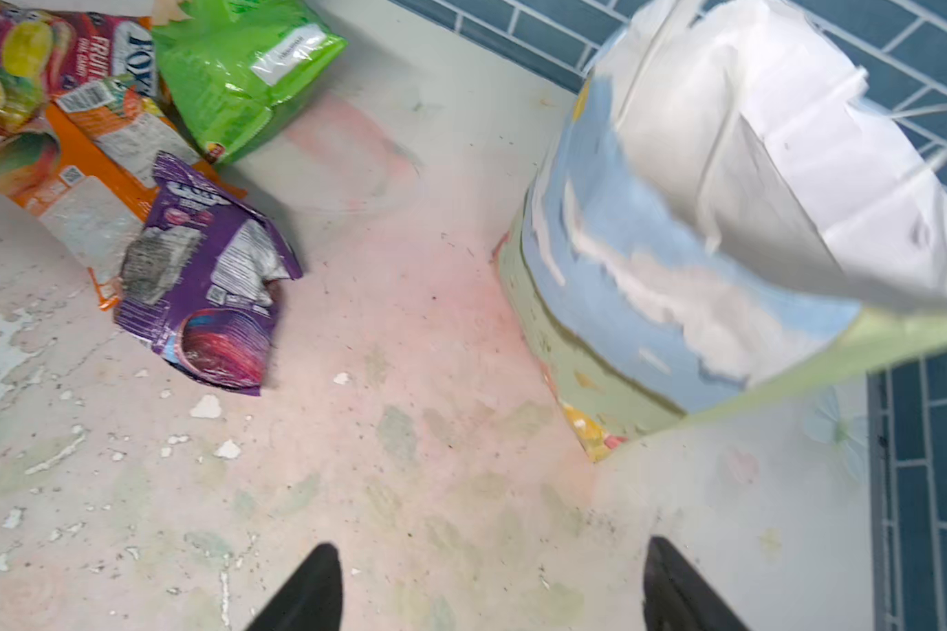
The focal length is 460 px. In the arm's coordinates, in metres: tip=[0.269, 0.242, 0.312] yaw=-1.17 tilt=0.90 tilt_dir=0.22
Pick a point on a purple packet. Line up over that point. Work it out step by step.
Purple packet: pixel (205, 256)
Going straight down, the gripper lands at: (396, 524)
Error right in the picture ≈ -0.161 m
Error up in the picture ≈ 0.173 m
Picture right, in the arm's axes = (cos(yaw), sin(yaw)) = (cos(-1.17), sin(-1.17)) = (0.390, -0.921)
Picture up, in the arm's axes = (-sin(yaw), cos(yaw)) = (0.921, 0.390)
Move = error right × picture right + error up × picture up = -0.161 × (0.390, -0.921) + 0.173 × (0.921, 0.390) = (0.097, 0.216) m
New position = tip + move = (0.269, 0.242) + (0.097, 0.216) = (0.366, 0.458) m
Distance to move = √(0.097² + 0.216²) = 0.237 m
Lined up already (within 0.02 m)? 0.237 ≥ 0.02, so no
